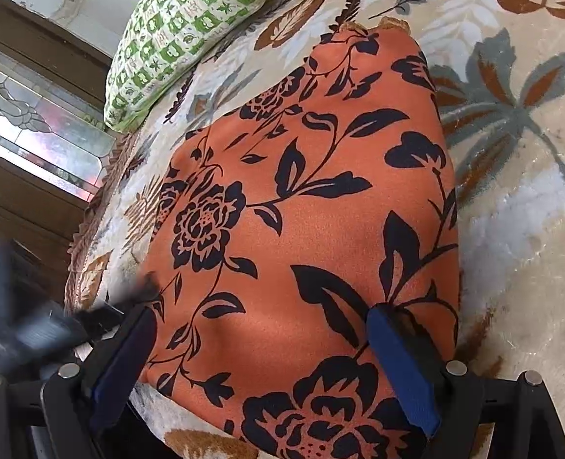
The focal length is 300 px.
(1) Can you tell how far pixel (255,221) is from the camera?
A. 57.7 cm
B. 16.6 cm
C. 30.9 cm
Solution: B
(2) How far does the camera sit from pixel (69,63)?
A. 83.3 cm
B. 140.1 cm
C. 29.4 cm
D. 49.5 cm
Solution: A
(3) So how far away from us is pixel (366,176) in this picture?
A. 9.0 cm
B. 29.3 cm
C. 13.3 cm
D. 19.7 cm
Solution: C
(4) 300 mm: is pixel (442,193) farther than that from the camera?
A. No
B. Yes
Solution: A
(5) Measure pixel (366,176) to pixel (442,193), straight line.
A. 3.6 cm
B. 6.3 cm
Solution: A
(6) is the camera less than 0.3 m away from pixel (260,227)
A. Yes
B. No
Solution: A
